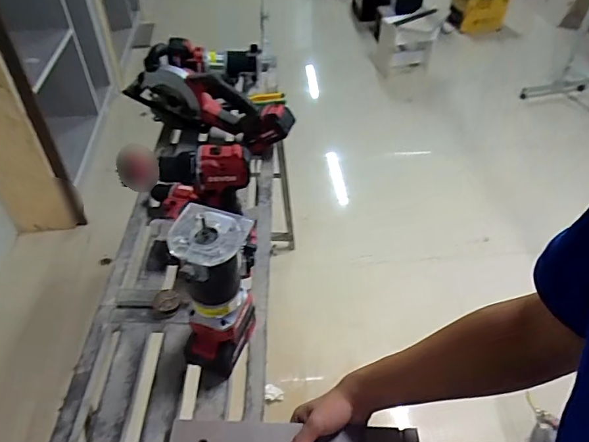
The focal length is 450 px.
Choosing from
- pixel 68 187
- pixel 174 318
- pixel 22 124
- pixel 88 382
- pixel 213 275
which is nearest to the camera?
pixel 213 275

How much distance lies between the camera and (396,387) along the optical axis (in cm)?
56.5

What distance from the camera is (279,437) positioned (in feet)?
1.921

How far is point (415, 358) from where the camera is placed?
1.834ft

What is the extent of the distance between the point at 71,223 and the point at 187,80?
1.207 metres

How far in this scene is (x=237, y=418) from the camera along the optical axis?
1.993 ft

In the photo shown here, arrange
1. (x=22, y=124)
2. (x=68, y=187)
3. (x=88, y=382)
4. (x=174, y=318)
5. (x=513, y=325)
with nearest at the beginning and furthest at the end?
1. (x=513, y=325)
2. (x=88, y=382)
3. (x=174, y=318)
4. (x=22, y=124)
5. (x=68, y=187)

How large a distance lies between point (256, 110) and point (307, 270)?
0.939 meters

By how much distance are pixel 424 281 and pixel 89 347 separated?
4.919ft

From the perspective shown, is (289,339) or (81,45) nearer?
(289,339)

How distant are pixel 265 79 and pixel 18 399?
1307 millimetres

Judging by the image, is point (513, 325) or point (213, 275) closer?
point (513, 325)

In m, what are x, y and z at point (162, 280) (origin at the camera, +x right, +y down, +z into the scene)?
(-0.244, 0.110, 0.814)

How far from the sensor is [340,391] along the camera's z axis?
0.596 metres

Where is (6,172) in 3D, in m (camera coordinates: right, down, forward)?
(-1.092, -0.183, 1.654)

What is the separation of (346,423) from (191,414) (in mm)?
210

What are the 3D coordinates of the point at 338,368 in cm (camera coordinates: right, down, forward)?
(16.6, 56.9, 173.2)

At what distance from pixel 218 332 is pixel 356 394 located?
203mm

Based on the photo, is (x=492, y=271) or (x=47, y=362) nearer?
(x=47, y=362)

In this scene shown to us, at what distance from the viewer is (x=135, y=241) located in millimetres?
873

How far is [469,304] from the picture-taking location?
1.905 metres

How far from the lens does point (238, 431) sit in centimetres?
59.2

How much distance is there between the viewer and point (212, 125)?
3.542 feet
